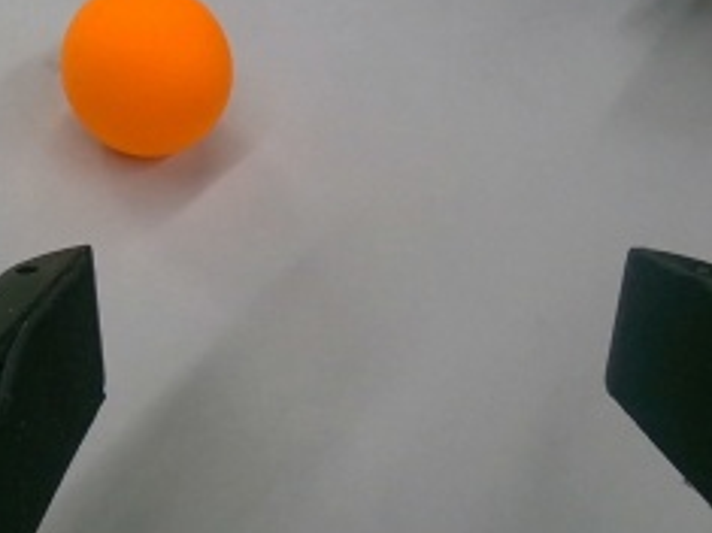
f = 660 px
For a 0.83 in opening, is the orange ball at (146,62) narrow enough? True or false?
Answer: false
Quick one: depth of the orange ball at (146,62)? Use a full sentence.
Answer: The camera is separated from the orange ball at (146,62) by 14.3 cm.
